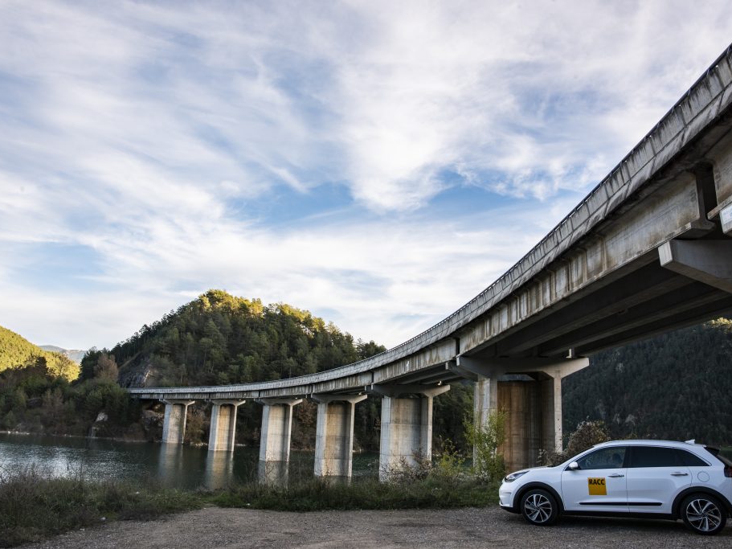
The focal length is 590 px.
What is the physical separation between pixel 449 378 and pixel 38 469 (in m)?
30.2

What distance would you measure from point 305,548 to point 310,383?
5298 cm

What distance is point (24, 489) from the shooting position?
1187 cm

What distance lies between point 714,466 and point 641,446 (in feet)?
4.02

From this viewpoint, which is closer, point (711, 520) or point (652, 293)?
point (711, 520)

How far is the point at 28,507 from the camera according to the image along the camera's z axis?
36.4 feet

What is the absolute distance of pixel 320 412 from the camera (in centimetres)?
6173

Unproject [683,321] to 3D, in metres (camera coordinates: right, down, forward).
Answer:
(11.25, 1.68, 21.00)

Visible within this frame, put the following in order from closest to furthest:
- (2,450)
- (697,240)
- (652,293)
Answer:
(697,240)
(652,293)
(2,450)

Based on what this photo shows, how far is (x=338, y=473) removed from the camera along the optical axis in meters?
59.6

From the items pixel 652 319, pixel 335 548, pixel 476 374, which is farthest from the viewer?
pixel 476 374

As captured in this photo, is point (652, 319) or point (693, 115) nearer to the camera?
point (693, 115)

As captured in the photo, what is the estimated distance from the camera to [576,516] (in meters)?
11.8

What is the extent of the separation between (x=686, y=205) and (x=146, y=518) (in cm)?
1299

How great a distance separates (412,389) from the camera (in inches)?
1847

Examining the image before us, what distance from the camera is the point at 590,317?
19.5 meters

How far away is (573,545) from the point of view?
968 centimetres

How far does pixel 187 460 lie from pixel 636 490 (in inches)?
2537

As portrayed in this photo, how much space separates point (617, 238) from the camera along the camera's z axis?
46.7 ft

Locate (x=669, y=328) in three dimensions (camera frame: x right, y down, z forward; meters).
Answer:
(11.31, 2.01, 22.06)

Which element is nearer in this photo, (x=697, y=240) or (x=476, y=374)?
(x=697, y=240)

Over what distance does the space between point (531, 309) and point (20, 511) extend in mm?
15731

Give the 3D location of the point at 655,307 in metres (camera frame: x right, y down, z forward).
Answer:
(9.29, 1.06, 19.01)
